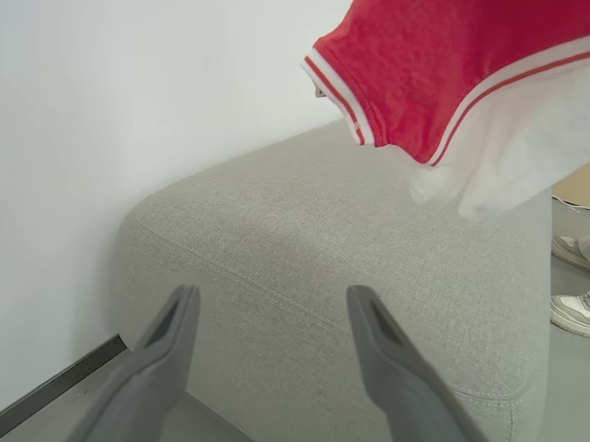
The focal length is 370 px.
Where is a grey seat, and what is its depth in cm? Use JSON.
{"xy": [296, 224], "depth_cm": 44.5}
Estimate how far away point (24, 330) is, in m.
0.51
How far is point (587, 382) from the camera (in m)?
0.77
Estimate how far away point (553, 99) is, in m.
0.23
